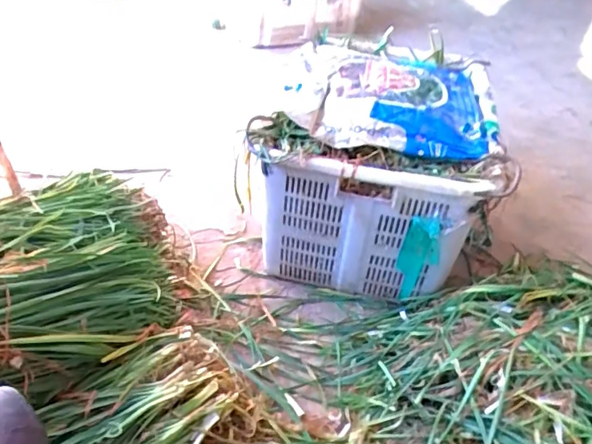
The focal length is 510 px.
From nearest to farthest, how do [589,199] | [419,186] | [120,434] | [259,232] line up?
[120,434] < [419,186] < [259,232] < [589,199]

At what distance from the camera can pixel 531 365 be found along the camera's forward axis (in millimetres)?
803

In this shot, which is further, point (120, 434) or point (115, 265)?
point (115, 265)

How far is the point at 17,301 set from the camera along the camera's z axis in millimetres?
746

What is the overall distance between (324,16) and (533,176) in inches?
45.13

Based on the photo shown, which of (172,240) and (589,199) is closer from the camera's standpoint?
(172,240)

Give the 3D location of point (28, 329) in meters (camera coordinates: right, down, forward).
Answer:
(-0.401, 0.162, 0.745)

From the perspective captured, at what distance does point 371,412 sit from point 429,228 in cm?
33.2

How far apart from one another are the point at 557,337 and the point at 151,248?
716mm

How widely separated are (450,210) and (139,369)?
597 millimetres

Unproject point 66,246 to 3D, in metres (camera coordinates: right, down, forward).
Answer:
(-0.395, 0.042, 0.859)

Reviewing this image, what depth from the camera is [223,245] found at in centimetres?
120.4

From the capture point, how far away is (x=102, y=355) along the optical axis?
0.823 metres

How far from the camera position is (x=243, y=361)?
95.9 centimetres

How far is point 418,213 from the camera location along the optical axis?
0.921 m

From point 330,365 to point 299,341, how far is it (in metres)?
0.078

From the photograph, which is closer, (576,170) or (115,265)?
(115,265)

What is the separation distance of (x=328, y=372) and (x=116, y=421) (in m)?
0.387

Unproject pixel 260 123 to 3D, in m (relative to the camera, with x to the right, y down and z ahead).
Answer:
(-0.064, -0.178, 0.925)

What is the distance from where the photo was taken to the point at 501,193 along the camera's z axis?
879mm

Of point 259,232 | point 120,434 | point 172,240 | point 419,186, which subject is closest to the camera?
point 120,434

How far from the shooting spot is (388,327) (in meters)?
1.004

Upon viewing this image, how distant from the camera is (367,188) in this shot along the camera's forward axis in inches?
36.03
